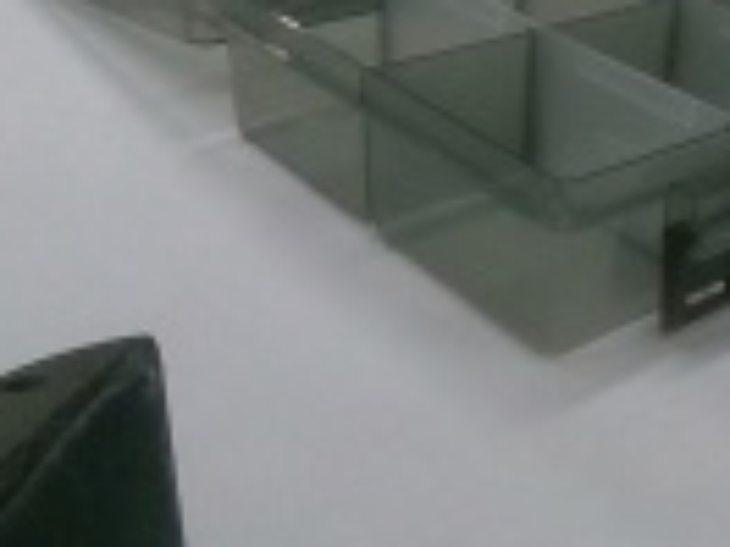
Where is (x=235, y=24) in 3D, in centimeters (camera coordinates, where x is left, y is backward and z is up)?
(2.9, -29.5, 5.8)

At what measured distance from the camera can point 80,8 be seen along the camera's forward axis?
0.394m

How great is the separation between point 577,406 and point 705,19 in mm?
123

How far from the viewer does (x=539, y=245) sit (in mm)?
226

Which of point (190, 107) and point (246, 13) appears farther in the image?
point (190, 107)

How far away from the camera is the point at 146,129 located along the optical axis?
1.072ft

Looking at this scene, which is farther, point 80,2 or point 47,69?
point 80,2

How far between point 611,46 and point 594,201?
9.0 cm

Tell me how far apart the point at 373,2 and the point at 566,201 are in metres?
0.131

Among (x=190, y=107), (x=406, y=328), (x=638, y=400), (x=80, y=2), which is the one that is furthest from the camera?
(x=80, y=2)

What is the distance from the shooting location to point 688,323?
242mm

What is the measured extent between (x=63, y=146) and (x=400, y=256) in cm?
9.7

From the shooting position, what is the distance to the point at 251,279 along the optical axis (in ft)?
0.875

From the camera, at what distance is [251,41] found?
0.291 metres

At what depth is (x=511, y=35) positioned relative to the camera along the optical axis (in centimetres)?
27.6

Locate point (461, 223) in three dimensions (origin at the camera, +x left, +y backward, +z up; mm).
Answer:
(-20, -245, 10)

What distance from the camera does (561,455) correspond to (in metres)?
0.215

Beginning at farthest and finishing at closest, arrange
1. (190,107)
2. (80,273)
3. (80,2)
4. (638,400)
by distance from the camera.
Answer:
(80,2), (190,107), (80,273), (638,400)

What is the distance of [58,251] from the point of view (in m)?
0.278

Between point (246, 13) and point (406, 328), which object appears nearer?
point (406, 328)

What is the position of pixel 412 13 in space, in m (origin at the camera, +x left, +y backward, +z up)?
(-0.013, -0.319, 0.068)

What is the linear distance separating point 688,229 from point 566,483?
0.057 metres

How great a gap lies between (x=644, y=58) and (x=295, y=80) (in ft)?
0.290
